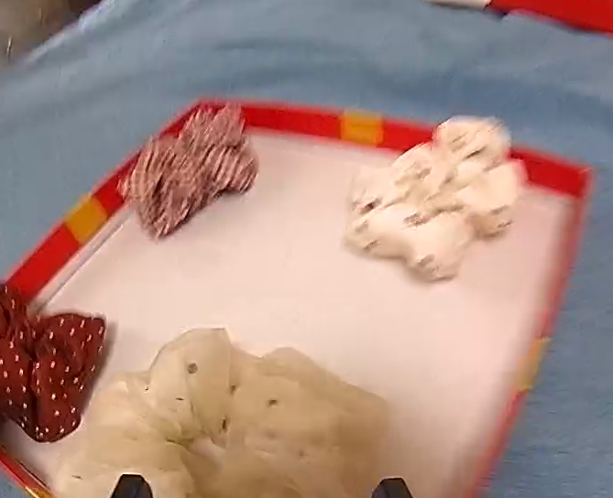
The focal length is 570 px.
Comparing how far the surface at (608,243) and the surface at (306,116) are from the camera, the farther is the surface at (306,116).
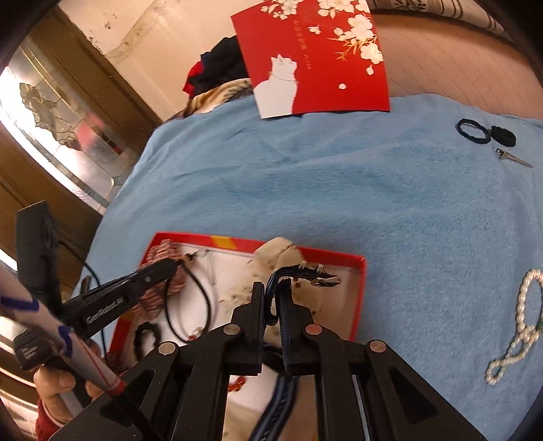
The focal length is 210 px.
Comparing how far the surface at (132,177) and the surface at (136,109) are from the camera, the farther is the surface at (136,109).
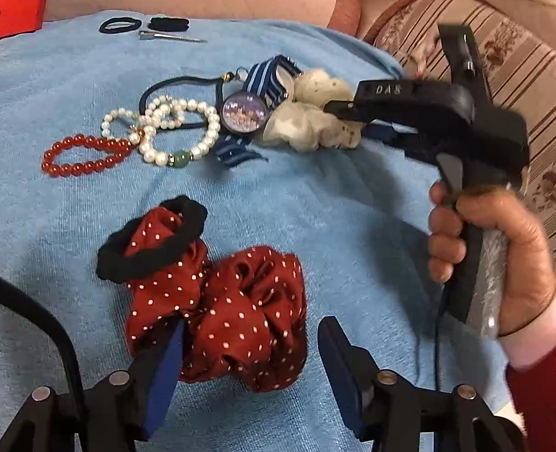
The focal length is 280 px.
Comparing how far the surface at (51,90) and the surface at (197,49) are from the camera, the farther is the surface at (197,49).
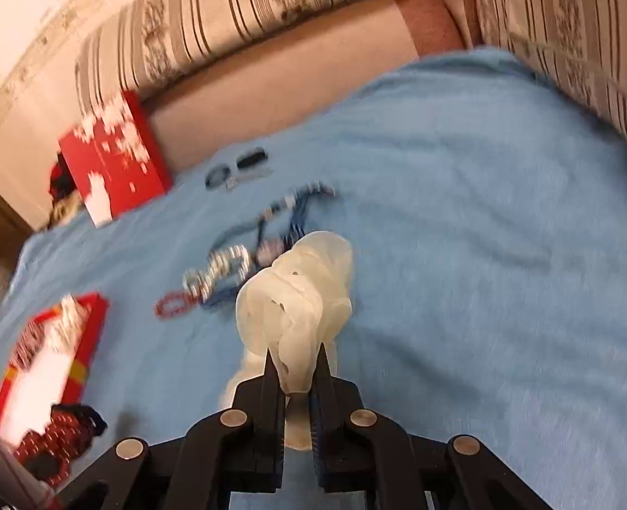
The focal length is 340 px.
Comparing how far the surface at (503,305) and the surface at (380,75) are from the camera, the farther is the surface at (380,75).
